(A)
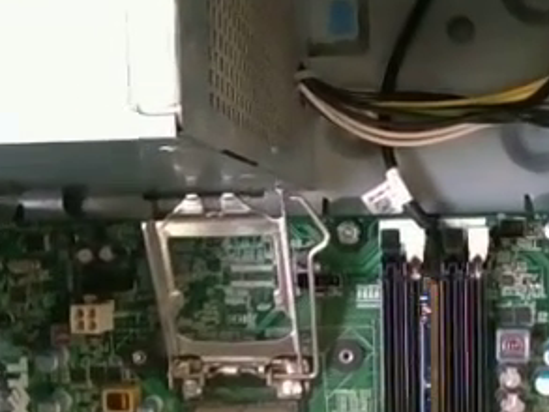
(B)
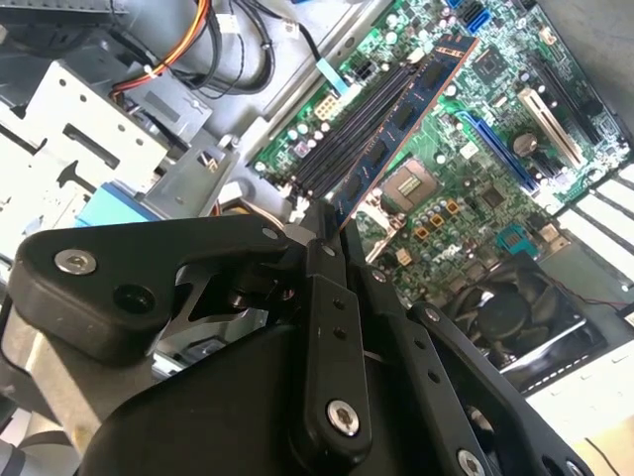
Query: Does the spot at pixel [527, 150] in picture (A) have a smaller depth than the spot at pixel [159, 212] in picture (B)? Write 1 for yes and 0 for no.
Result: 0
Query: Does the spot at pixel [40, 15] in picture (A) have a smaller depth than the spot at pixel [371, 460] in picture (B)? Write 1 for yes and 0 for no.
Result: 0
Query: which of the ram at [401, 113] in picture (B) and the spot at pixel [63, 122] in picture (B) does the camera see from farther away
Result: spot at pixel [63, 122] in picture (B)
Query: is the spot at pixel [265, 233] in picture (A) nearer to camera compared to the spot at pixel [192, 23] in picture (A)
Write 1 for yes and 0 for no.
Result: 0
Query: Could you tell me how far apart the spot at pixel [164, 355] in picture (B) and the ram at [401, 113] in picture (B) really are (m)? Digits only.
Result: 0.219
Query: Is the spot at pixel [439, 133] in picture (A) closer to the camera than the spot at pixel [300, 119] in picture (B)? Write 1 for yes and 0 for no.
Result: 1
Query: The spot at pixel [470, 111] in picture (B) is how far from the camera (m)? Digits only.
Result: 0.326
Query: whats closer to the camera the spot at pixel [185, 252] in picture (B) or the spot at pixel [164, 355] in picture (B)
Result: spot at pixel [185, 252] in picture (B)
